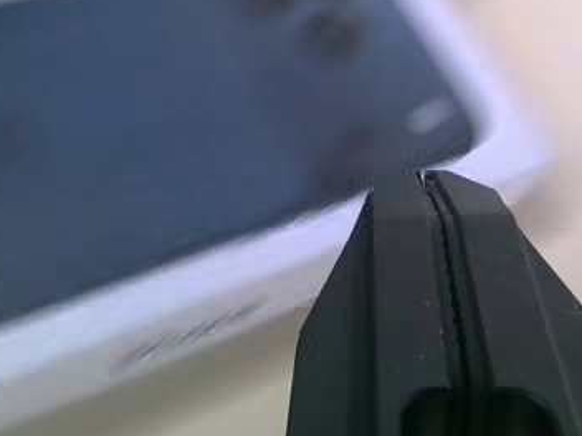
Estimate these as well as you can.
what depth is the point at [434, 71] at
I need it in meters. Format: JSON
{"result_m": 0.157}

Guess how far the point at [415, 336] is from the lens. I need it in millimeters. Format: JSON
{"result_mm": 63}

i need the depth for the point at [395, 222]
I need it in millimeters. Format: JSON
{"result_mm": 76}

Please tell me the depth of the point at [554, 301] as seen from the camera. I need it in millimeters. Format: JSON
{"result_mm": 68}

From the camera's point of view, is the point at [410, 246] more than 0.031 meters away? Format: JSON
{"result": true}

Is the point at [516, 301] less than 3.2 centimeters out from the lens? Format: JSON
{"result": false}

